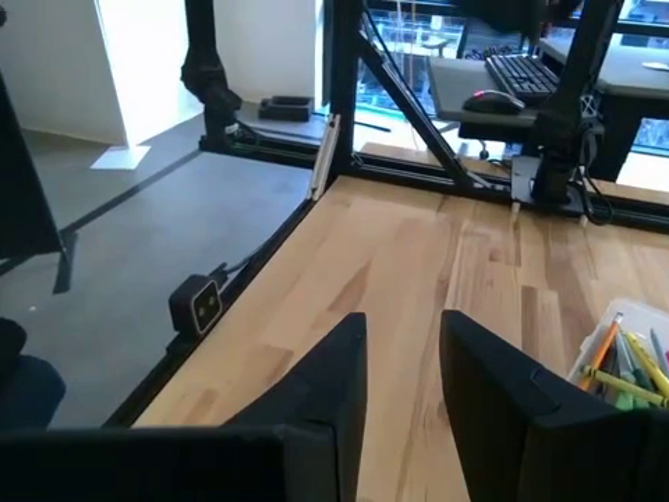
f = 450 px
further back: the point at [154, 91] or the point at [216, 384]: The point at [154, 91].
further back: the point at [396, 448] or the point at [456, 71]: The point at [456, 71].
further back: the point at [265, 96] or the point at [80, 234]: The point at [265, 96].
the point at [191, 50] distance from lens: 0.81 m.
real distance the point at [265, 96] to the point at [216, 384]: 3.68 m.
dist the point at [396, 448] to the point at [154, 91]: 3.39 m.
